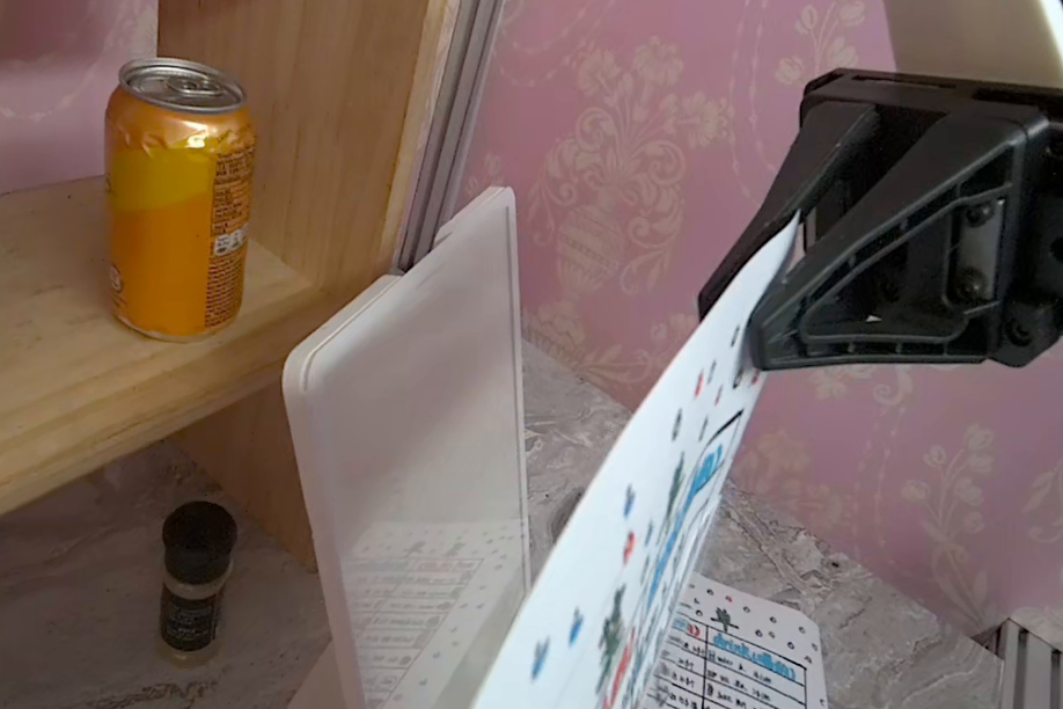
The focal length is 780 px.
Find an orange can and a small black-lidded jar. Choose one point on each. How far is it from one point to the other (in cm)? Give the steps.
Orange can: pixel (177, 121), depth ≈ 32.9 cm
Small black-lidded jar: pixel (200, 526), depth ≈ 45.5 cm
Gap in the image plane ≈ 18.5 cm
Depth gap = 45.5 - 32.9 = 12.6 cm
Total distance = √(gap in the image plane² + depth gap²) = √(18.5² + 12.6²) = 22.4 cm
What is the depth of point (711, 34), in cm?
73.0
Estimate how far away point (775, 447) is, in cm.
82.9
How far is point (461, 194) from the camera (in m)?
0.951
